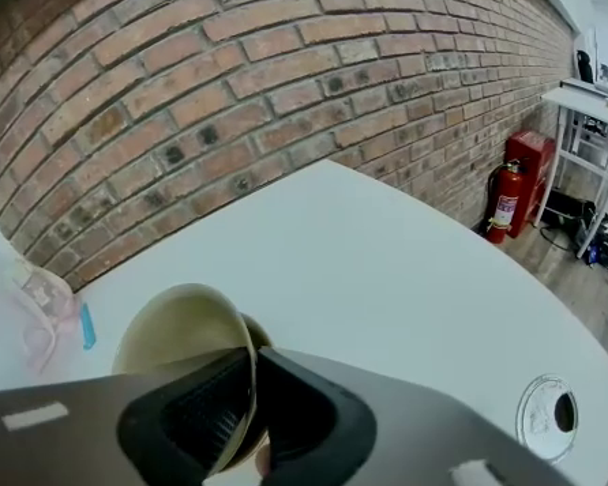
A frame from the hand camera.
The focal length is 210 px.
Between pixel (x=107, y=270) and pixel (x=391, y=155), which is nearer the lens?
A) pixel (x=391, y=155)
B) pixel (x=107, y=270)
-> B
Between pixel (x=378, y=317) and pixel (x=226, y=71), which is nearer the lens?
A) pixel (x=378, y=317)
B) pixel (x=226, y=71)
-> A
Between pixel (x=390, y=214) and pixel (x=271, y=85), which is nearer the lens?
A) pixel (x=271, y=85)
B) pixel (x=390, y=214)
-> B
